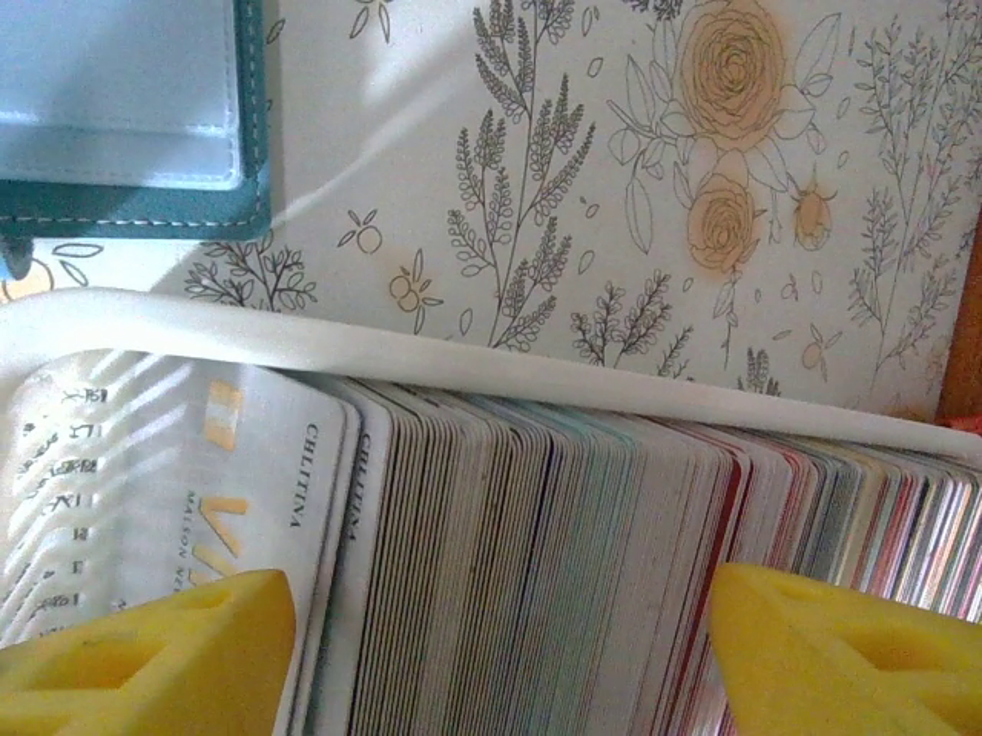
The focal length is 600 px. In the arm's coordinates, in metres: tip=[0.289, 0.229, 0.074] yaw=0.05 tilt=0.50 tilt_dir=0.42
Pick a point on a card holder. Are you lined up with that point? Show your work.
Card holder: pixel (134, 98)
Spot straight below the gripper: (486, 576)
Error right in the picture ~ -0.042 m
Error up in the picture ~ 0.078 m
Picture right, in the arm's axes = (cos(yaw), sin(yaw)) = (cos(0.05), sin(0.05)) = (0.999, 0.050)
Picture up, in the arm's axes = (-sin(yaw), cos(yaw)) = (-0.050, 0.999)
Move = error right * picture right + error up * picture up = -0.042 * (0.999, 0.050) + 0.078 * (-0.050, 0.999) = (-0.046, 0.076) m
New position = tip + move = (0.289, 0.229) + (-0.046, 0.076) = (0.243, 0.305) m
Distance to move = sqrt((-0.046)**2 + 0.076**2) = 0.089 m
Lined up (within 0.02 m)? 0.089 >= 0.02, so no
